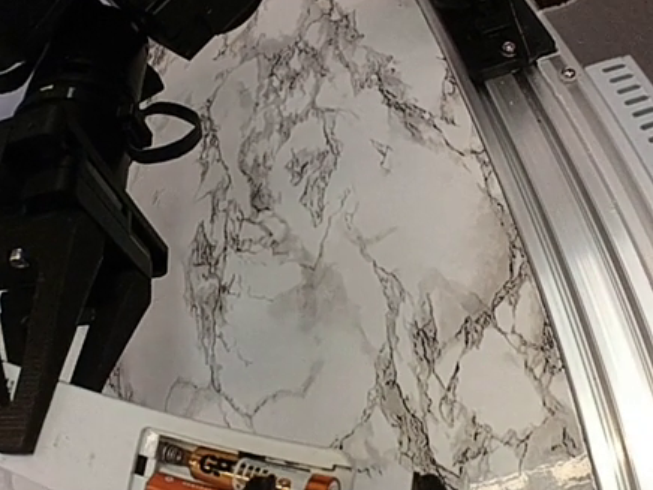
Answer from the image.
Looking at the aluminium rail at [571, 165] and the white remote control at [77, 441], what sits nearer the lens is the white remote control.
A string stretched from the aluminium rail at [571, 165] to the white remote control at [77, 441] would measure 11 inches.
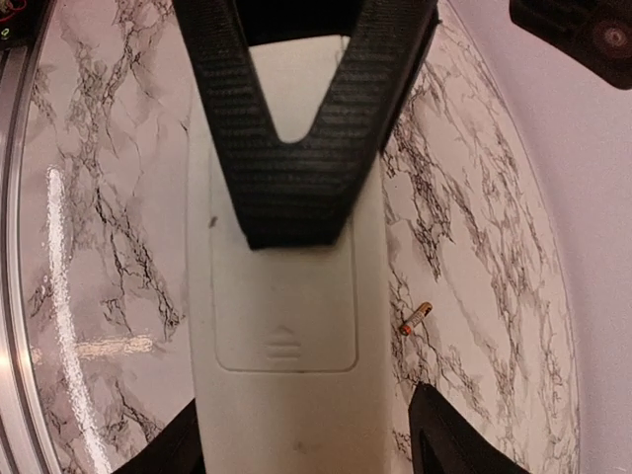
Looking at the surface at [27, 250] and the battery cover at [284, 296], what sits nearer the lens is the battery cover at [284, 296].
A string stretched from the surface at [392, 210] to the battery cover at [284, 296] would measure 12 inches.
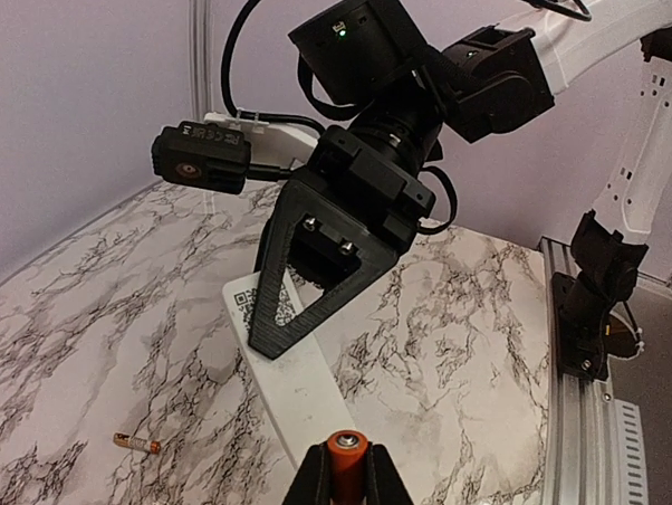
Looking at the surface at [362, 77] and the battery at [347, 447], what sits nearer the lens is the battery at [347, 447].
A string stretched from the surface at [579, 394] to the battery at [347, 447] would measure 15 inches.
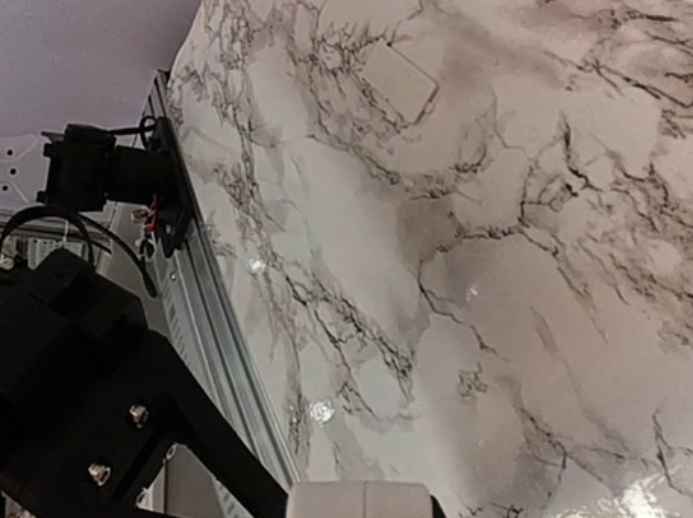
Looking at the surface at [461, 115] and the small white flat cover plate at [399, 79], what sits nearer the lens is the surface at [461, 115].
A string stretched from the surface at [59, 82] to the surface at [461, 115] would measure 24 inches.
